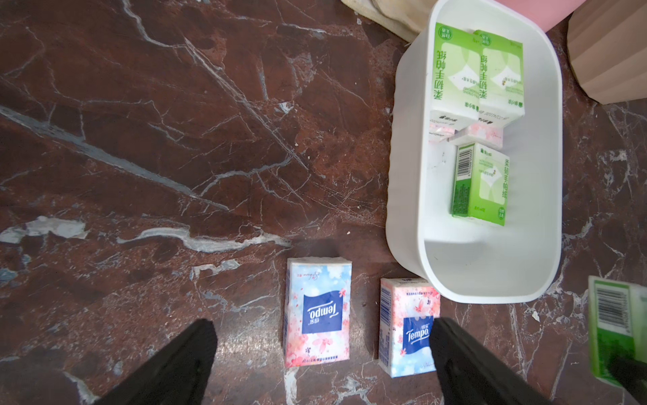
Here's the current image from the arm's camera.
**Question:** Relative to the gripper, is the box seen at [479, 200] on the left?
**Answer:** No.

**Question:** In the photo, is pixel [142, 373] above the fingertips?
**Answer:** No.

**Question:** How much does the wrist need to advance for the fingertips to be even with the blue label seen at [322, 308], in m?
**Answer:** 0.060 meters.

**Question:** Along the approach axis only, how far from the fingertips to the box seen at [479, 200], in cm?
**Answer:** 14.2 centimeters.

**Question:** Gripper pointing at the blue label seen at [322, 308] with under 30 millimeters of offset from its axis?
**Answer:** No.

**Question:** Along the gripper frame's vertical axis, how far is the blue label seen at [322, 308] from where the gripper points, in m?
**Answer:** Down: 0.061 meters.

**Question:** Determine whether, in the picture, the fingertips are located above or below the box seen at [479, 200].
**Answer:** Below.

